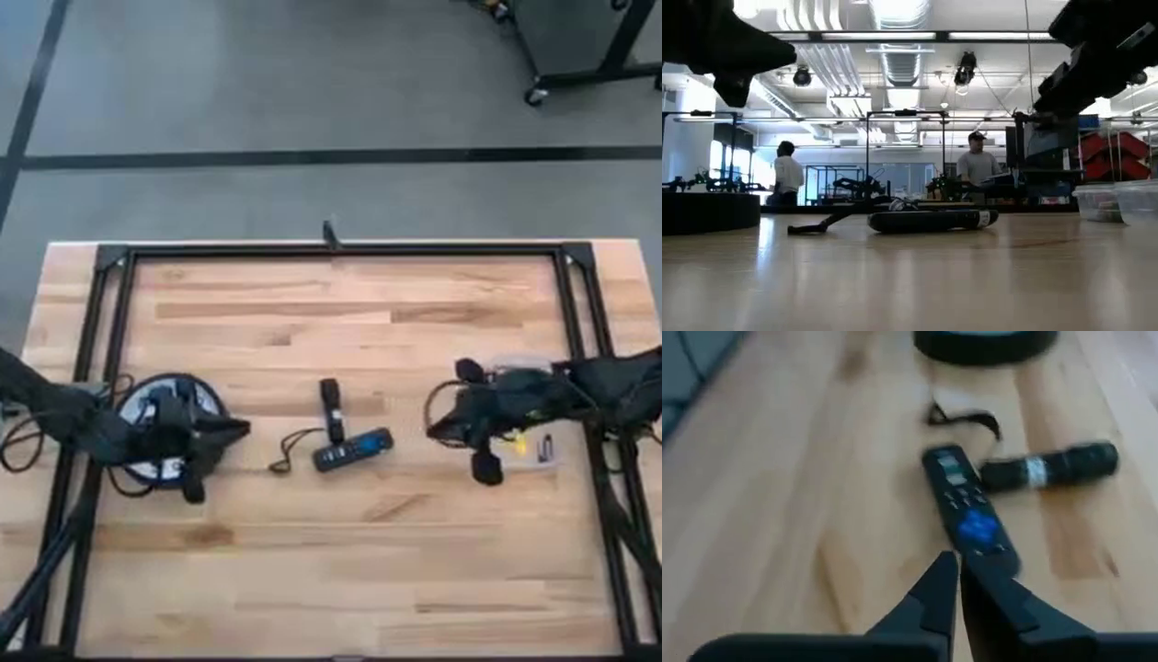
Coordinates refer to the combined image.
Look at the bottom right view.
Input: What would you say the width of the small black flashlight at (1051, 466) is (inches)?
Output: 1.1 inches
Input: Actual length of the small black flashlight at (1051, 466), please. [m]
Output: 0.120 meters
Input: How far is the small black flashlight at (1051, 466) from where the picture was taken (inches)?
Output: 11.0 inches
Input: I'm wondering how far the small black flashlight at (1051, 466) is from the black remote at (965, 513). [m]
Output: 0.089 meters
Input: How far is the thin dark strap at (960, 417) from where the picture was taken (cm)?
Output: 36.5 centimeters
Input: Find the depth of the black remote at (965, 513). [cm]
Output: 25.6 centimeters
